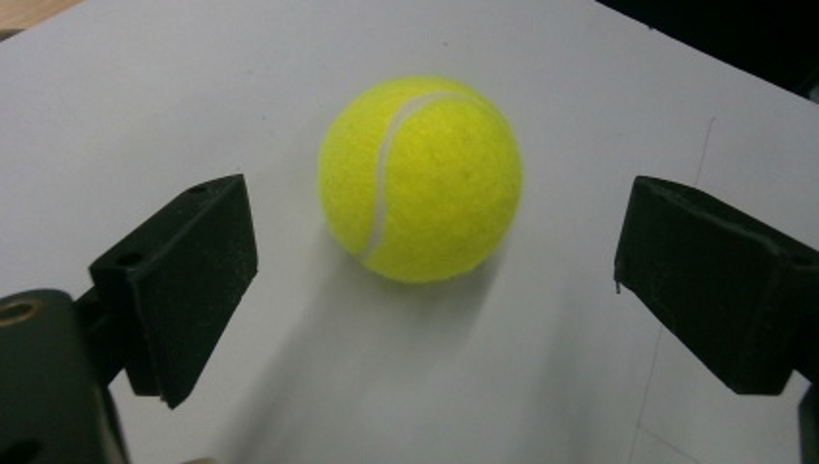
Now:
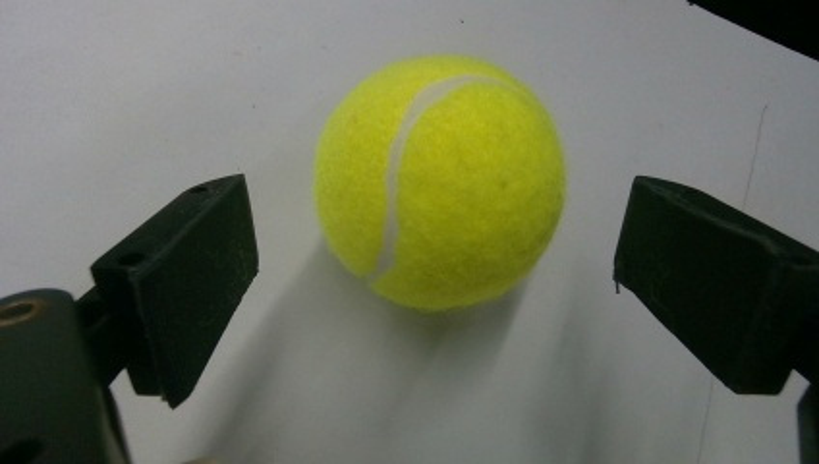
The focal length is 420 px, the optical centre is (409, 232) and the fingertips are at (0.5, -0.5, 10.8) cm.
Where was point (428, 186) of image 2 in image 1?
[408, 177]
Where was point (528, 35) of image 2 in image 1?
[503, 56]
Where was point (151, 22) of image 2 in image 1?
[173, 44]
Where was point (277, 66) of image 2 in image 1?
[283, 83]
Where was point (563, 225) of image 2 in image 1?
[521, 211]
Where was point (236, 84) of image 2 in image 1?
[248, 98]
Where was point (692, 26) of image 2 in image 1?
[649, 48]
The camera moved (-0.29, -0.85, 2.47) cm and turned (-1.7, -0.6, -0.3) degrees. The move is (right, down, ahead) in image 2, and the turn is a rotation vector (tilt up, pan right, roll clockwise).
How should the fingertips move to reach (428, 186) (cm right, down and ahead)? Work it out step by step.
Match in image 1: (408, 177)
Lens distortion: small
With the camera's turn undone = (408, 177) rotated by (1.7, 0.6, 0.3) degrees = (413, 164)
Shift in y = 164 − 186 = -22 px
Pixels from centre = 164 − 232 = -68 px
Depth = (focal length × move down − pixels from centre × move ahead) ÷ shift = (420 × (-0.85) − (-68) × 2.47) ÷ (-22) = (-357 − (-167.96)) ÷ (-22) = -189.04 ÷ (-22) = 8.6 cm
Right of the camera = (x − centre x) × depth ÷ focal length = (428 − 409) × 8.6 ÷ 420 = 0.4 cm
Down from the camera = (y − centre y) × depth ÷ focal length = (186 − 232) × 8.6 ÷ 420 = -0.9 cm
Offset = (right, down, depth) − fingertips = (0.4, -0.9, 8.6) − (0.5, -0.5, 10.8) = (-0.1, -0.4, -2.2) cm
Between the fingers? maybe
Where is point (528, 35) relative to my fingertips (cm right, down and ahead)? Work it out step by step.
Match in image 1: (503, 56)
Lens distortion: small
With the camera's turn undone = (503, 56) rotated by (1.7, 0.6, 0.3) degrees = (510, 41)
Shift in x = 510 − 528 = -18 px
Pixels from centre = 510 − 409 = 101 px
Depth = (focal length × move right − pixels from centre × move ahead) ÷ shift = (420 × (-0.29) − 101 × 2.47) ÷ (-18) = (-121.8 − 249.47) ÷ (-18) = -371.27 ÷ (-18) = 20.6 cm
Right of the camera = (x − centre x) × depth ÷ focal length = (528 − 409) × 20.6 ÷ 420 = 5.8 cm
Down from the camera = (y − centre y) × depth ÷ focal length = (35 − 232) × 20.6 ÷ 420 = -9.7 cm
Offset = (right, down, depth) − fingertips = (5.8, -9.7, 20.6) − (0.5, -0.5, 10.8) = (5.3, -9.2, 9.8) cm
Between the fingers? no
